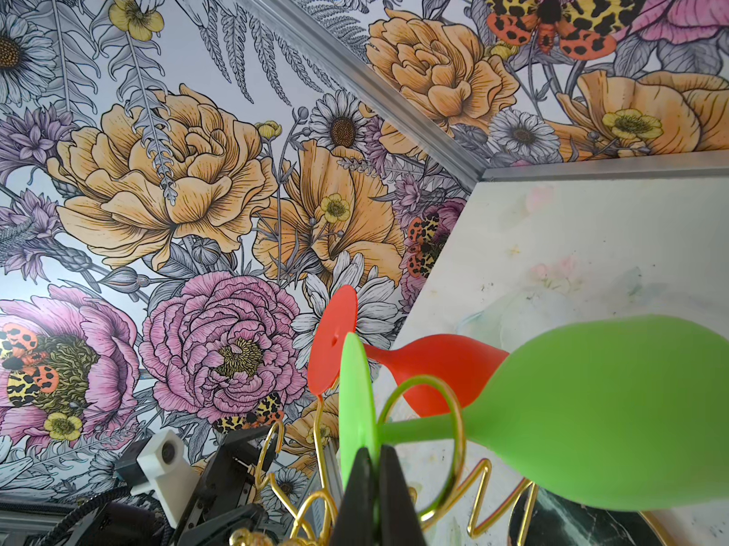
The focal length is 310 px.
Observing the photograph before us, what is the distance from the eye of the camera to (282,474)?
77.8 centimetres

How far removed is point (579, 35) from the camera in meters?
0.317

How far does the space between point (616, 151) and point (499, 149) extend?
0.213m

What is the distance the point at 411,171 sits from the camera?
70.2 cm

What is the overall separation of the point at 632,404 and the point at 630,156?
0.466m

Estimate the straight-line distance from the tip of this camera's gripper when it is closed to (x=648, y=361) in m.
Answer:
0.114

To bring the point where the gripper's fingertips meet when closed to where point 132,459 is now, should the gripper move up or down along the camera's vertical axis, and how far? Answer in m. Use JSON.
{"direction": "down", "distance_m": 0.115}

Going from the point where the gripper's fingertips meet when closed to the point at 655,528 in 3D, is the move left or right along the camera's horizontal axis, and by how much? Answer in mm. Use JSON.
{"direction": "right", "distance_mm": 240}

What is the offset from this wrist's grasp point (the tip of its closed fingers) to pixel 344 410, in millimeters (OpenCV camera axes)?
(-11, 1, 39)

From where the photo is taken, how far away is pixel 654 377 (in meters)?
0.111

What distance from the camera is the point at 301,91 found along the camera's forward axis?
602 mm

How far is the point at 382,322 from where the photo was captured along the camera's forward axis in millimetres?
765

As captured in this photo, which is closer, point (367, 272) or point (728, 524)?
point (728, 524)

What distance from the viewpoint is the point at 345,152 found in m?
0.650

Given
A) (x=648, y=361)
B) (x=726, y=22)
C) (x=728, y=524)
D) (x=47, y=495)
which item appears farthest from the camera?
(x=47, y=495)

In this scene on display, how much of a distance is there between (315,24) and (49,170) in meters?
0.492

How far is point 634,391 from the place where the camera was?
10.9 cm

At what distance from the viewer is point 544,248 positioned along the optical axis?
0.461m

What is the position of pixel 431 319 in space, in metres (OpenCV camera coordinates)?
(0.142, 0.093, 0.633)

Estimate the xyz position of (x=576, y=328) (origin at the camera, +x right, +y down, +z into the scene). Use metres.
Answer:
(0.098, 0.024, 0.137)

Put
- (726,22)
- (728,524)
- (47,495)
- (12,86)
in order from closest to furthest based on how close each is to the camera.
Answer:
(728,524) → (726,22) → (12,86) → (47,495)

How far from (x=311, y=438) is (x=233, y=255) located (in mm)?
476

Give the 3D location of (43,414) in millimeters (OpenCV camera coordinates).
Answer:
(-615, 254, 597)

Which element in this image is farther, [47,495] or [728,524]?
[47,495]

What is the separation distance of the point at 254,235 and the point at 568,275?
1.820ft

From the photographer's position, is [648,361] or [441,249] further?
[441,249]

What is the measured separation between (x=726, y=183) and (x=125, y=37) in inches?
32.12
